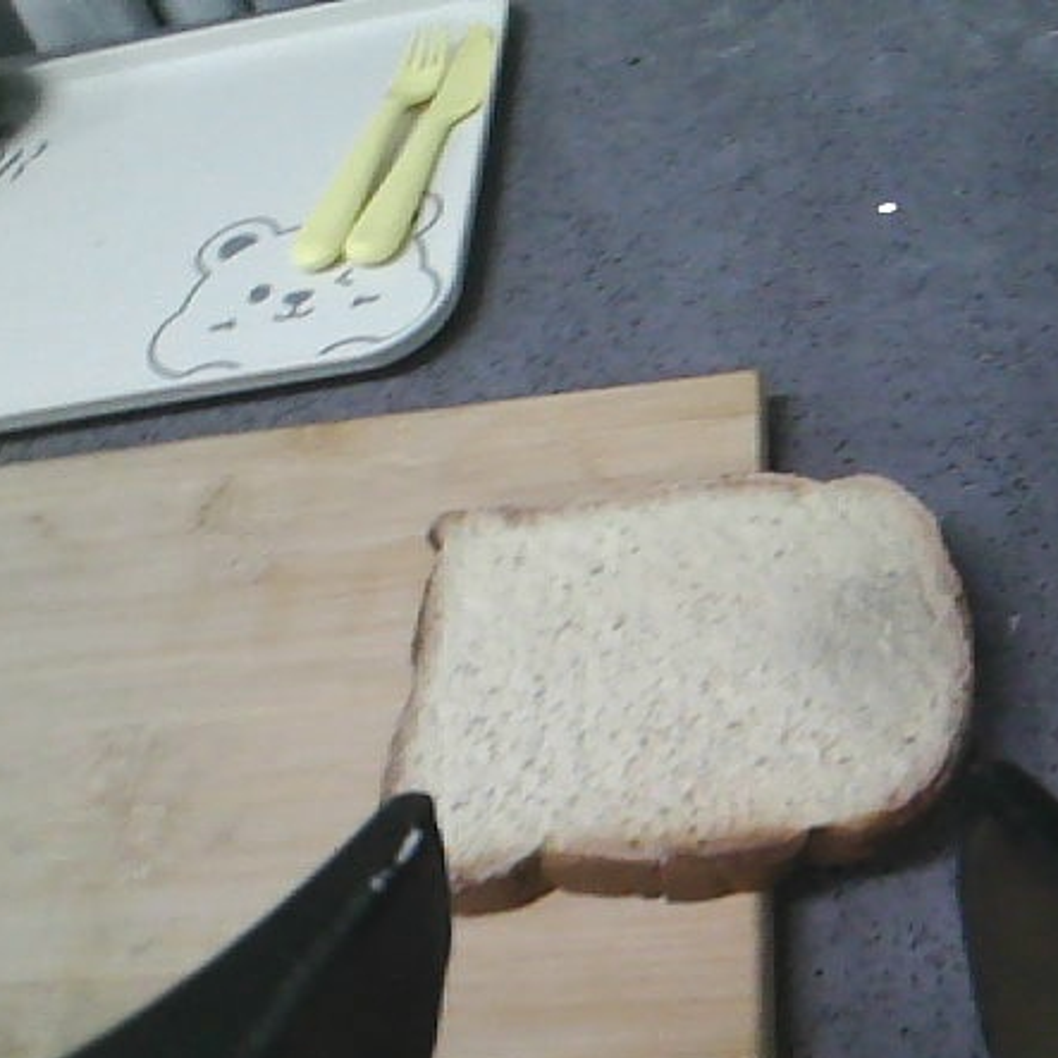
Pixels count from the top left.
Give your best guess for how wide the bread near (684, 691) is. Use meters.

That'd be about 0.14 meters.

